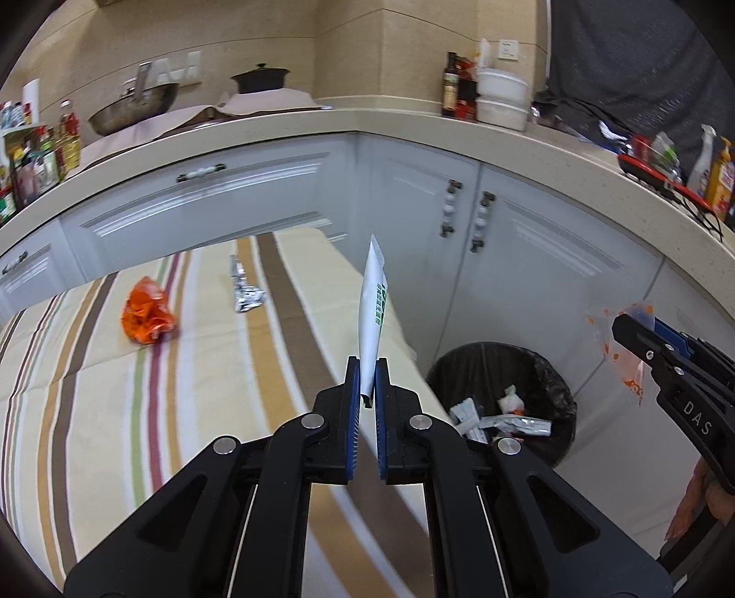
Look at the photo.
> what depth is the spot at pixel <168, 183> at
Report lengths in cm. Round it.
It's about 48 centimeters away.
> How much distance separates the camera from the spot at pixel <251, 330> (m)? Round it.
The spot at pixel <251, 330> sits about 0.26 meters away.
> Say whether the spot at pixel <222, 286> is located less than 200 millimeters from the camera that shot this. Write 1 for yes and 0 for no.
0
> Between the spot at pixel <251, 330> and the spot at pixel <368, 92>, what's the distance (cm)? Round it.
Just about 84 centimeters.
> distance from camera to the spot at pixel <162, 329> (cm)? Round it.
The spot at pixel <162, 329> sits about 22 centimeters away.
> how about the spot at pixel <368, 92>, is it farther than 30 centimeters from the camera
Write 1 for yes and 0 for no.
1
